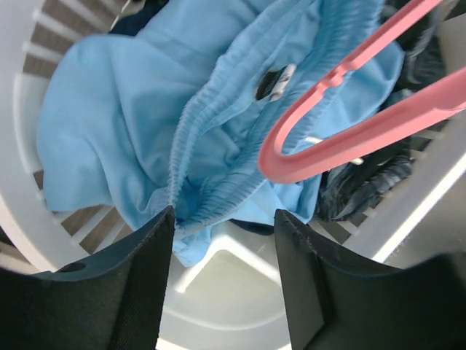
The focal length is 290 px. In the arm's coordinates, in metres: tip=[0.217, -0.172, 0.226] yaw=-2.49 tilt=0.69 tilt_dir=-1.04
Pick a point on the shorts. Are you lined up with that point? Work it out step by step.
Shorts: pixel (139, 124)
Where the gripper would land if lowered vertically: (219, 183)
Offset right in the image ~ -0.059 m
Offset up in the image ~ 0.044 m
Image right, in the arm's axes = (cos(yaw), sin(yaw)) = (cos(-2.49), sin(-2.49)) = (-0.795, -0.606)
Image up, in the arm's axes = (-sin(yaw), cos(yaw)) = (0.606, -0.795)
Move = offset right * image right + offset up * image up = -0.059 * (-0.795, -0.606) + 0.044 * (0.606, -0.795) = (0.074, 0.001) m
Goal = tip + move = (0.217, -0.172) + (0.074, 0.001) = (0.291, -0.171) m
Length of the move = sqrt(0.074**2 + 0.001**2) = 0.074 m
Lined up (within 0.02 m)? 0.074 >= 0.02, so no
